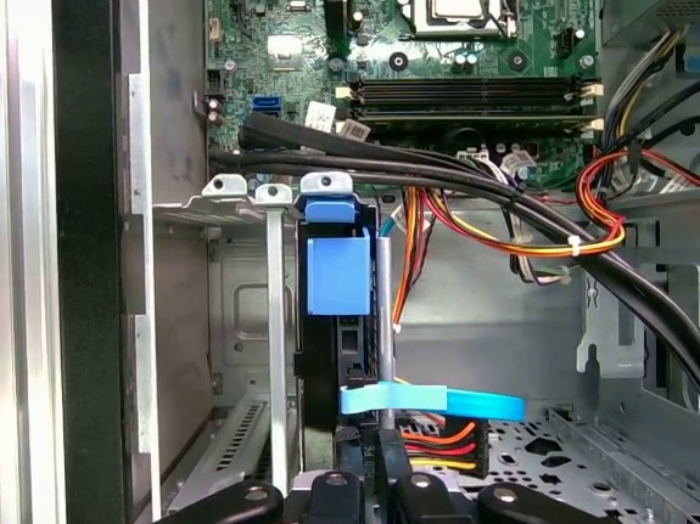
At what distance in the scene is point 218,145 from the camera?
298 mm

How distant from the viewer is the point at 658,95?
1.023 ft

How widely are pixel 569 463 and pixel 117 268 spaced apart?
0.791 ft

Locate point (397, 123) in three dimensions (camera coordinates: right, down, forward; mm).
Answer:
(27, -80, 276)

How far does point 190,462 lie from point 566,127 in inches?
11.11

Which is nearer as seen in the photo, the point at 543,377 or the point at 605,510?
the point at 605,510

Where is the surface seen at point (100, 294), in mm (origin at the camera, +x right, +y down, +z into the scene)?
(-76, 10, 145)

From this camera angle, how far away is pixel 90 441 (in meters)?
0.146

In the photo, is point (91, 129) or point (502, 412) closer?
point (91, 129)

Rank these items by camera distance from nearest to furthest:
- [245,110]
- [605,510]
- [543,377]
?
[605,510] → [245,110] → [543,377]

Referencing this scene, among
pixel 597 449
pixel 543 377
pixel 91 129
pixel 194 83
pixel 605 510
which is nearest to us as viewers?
pixel 91 129

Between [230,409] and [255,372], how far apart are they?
29 mm

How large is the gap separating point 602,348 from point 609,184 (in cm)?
9.9

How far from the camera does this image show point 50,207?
31.9 cm

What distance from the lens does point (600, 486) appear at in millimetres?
230

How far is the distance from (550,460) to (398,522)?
0.622ft

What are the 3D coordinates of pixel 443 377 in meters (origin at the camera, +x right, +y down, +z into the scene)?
(0.062, 0.077, 0.324)

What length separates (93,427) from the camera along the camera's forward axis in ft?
0.478

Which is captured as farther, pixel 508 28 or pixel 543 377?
pixel 543 377

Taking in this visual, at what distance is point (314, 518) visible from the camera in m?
0.093

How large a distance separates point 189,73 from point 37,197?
143mm

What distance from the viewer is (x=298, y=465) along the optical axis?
17.2 cm

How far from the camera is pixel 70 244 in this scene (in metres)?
0.144
